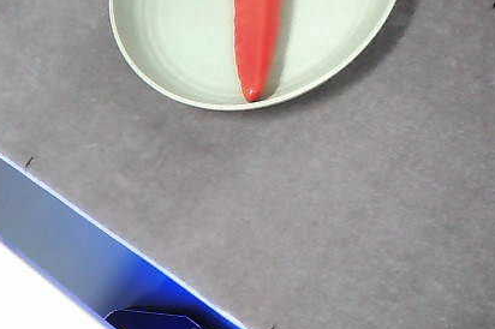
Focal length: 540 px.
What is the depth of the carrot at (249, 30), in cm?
36.0
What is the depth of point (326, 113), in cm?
35.3
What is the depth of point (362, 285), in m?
0.321
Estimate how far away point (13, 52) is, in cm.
42.8
